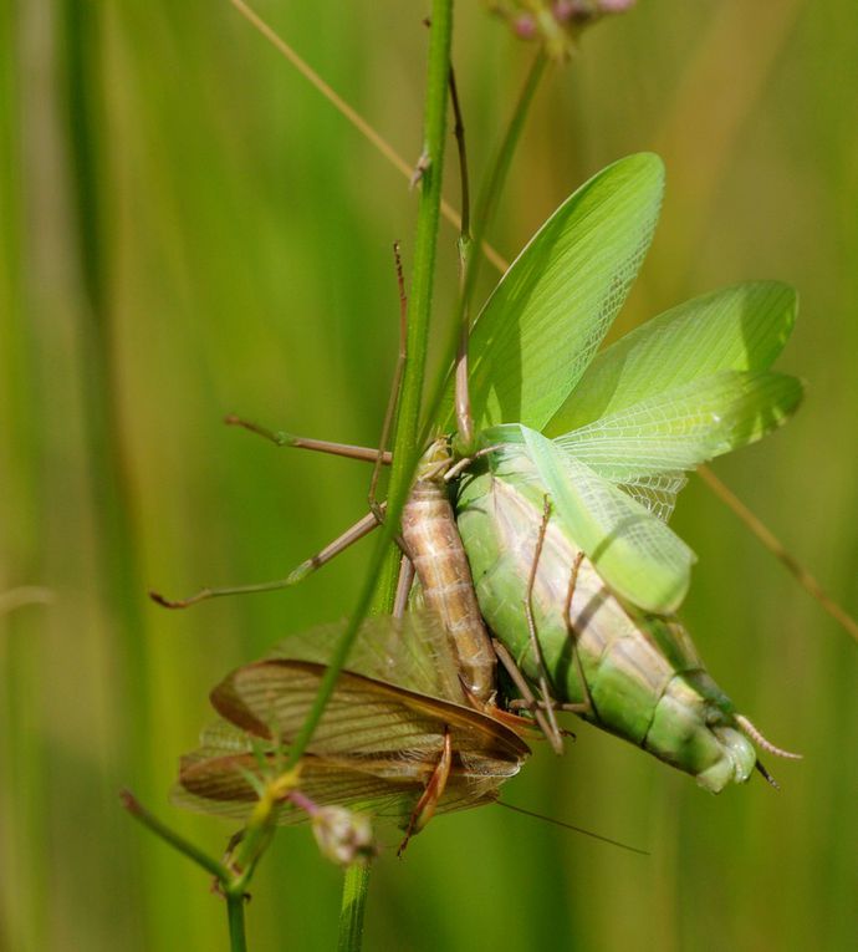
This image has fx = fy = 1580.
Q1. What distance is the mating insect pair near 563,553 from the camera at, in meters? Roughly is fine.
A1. 0.17

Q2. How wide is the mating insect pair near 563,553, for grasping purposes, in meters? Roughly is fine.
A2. 0.06

